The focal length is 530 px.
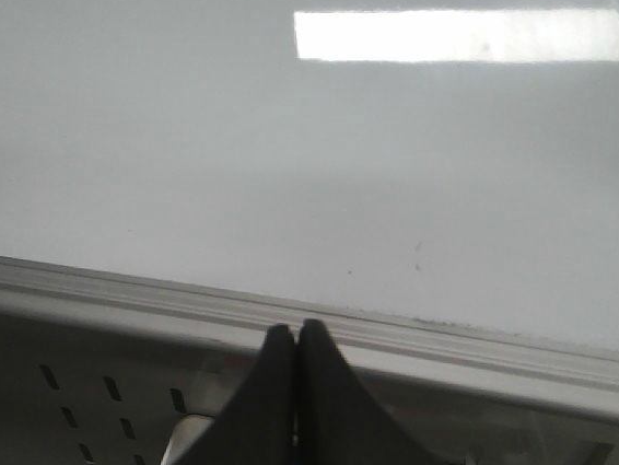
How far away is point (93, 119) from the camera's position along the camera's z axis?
0.724ft

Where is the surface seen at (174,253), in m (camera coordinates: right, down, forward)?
(-0.053, 0.008, 0.210)

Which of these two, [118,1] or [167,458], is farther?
[167,458]

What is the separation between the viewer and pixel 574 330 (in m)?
0.193

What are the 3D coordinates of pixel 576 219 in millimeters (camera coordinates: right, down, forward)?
(97, -5, 199)

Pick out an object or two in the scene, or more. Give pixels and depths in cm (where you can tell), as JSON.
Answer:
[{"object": "rail", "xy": [404, 333], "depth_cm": 20.0}, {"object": "dull grey slotted panel", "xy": [86, 416]}]

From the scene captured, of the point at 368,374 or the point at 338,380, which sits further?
the point at 368,374

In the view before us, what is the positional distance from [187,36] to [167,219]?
75mm

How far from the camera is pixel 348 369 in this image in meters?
0.094

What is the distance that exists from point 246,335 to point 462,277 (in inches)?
3.42

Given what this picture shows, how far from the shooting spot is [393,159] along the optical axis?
20.7 centimetres

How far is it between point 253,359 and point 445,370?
0.077 meters

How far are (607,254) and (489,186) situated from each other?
1.84 inches

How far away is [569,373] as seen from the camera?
196 millimetres

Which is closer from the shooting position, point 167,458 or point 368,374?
point 368,374

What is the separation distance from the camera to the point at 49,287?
0.214 meters

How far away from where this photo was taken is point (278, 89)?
21.2cm

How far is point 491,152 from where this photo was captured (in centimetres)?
20.4
